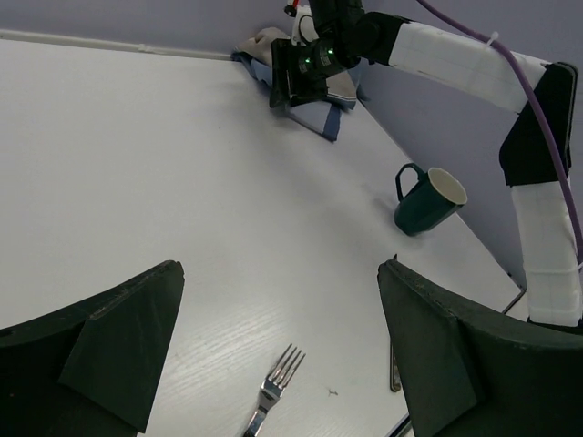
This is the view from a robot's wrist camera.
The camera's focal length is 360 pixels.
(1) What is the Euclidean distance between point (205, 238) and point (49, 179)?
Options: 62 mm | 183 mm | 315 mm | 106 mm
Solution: 183 mm
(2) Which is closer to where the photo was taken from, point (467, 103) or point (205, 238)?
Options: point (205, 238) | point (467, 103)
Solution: point (205, 238)
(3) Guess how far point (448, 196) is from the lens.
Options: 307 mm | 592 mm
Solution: 592 mm
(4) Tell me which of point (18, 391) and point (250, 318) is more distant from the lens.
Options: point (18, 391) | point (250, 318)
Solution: point (250, 318)
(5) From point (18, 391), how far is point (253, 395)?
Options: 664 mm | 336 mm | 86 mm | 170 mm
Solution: 336 mm
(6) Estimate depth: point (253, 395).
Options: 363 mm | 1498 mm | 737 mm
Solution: 363 mm
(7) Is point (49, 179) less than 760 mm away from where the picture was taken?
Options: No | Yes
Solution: Yes
